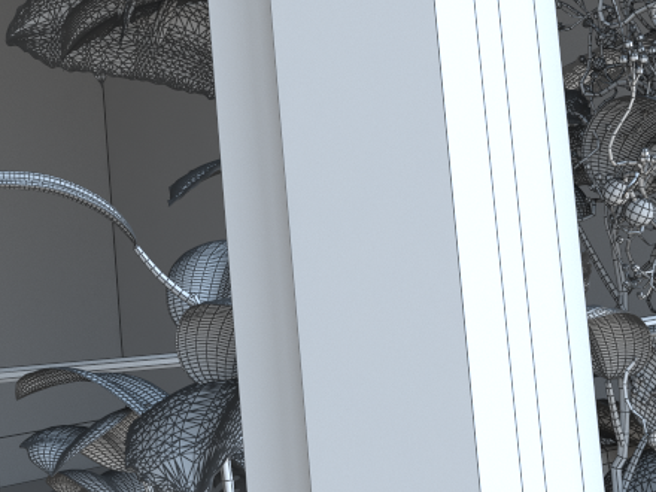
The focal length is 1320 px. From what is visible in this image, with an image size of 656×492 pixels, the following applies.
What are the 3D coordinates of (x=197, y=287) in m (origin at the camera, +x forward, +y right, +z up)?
(0.98, -0.10, -0.03)

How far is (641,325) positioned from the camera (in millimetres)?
996

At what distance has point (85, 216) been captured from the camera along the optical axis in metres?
9.21

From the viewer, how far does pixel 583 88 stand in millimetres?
1098

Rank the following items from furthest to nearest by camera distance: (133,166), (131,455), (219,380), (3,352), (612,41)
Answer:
(133,166), (3,352), (612,41), (219,380), (131,455)

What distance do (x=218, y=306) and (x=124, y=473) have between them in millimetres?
369

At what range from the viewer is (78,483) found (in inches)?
44.2

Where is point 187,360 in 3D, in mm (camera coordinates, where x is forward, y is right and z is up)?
(889, -95, -76)

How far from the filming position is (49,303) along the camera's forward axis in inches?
352

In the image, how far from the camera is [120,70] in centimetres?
163

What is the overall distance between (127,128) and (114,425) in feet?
27.7

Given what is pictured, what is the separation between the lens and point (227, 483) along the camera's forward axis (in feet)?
3.06

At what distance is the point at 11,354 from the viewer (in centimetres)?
868

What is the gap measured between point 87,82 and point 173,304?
8548 millimetres

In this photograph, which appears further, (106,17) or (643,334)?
(106,17)

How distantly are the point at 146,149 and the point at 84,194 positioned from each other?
831 centimetres

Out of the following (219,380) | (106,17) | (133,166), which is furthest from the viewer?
(133,166)

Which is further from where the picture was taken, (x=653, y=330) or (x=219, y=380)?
(x=653, y=330)

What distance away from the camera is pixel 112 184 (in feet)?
30.7

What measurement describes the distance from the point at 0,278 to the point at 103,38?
733 centimetres

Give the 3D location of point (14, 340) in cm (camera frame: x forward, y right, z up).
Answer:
(870, -208, -63)

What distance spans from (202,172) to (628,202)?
380 millimetres

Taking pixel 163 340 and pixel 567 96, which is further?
pixel 163 340
